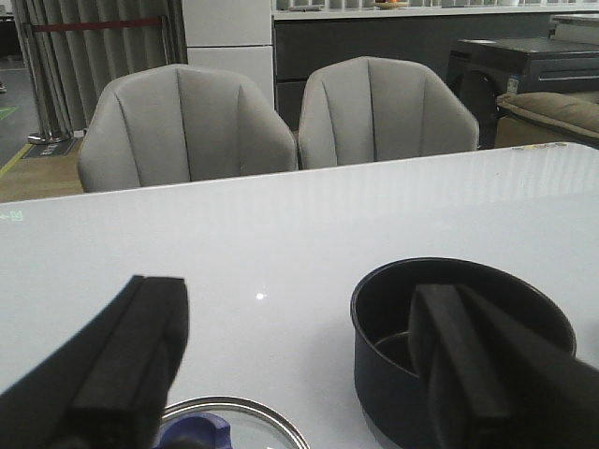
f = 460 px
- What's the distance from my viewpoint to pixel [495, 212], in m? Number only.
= 0.745
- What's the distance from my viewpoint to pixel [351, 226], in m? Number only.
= 0.709
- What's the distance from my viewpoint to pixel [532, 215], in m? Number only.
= 0.733
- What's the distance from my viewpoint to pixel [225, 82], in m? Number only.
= 1.143
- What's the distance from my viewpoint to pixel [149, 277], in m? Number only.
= 0.104
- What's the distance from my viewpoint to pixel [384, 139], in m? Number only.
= 1.269
